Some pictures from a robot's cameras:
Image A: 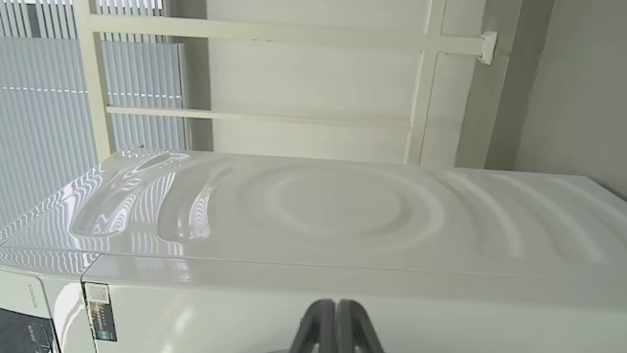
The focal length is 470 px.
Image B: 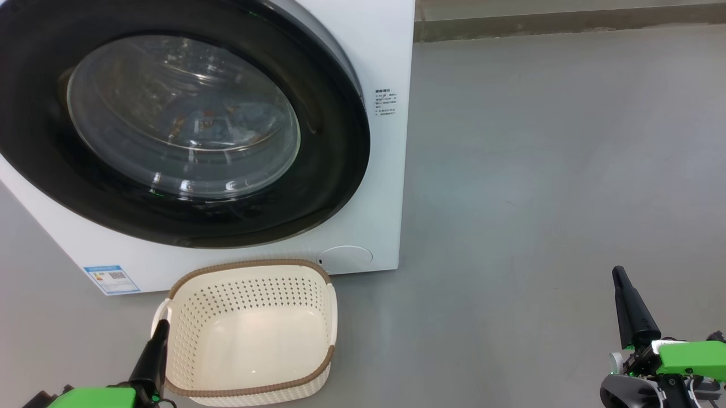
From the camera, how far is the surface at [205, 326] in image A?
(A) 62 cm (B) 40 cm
B
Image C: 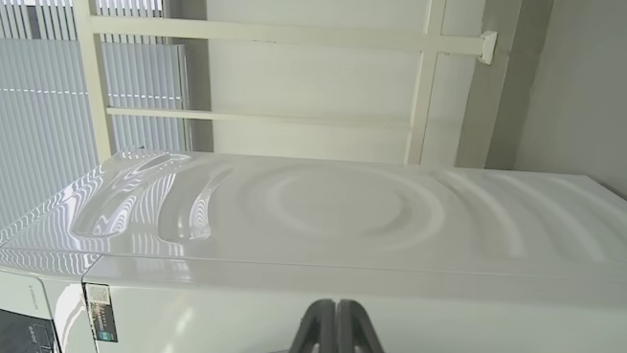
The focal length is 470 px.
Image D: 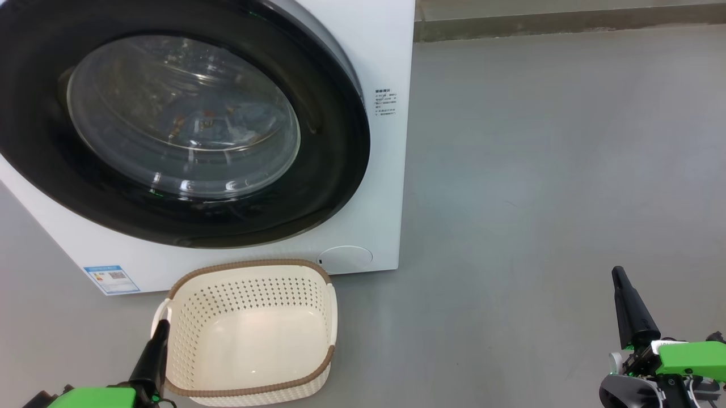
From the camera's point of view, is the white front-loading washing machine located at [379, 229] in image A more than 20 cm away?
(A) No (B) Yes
B
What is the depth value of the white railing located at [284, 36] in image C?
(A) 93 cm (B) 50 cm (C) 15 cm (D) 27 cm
A
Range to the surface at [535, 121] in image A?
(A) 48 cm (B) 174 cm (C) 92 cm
C
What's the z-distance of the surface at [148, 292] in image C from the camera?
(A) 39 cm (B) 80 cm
A
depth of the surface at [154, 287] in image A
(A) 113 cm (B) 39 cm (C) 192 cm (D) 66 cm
B
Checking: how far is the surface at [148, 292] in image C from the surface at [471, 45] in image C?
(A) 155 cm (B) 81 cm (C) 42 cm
B
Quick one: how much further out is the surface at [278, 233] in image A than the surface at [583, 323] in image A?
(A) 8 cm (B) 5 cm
A
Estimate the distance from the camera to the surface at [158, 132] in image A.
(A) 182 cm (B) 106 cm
B
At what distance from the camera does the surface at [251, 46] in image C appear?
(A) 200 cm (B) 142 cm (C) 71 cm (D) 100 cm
D
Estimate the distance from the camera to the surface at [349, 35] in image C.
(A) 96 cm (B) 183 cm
A
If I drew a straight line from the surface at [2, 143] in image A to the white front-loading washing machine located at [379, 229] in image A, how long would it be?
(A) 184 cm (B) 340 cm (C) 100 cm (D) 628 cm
C
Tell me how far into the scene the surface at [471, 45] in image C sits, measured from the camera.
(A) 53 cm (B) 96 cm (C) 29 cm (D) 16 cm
B
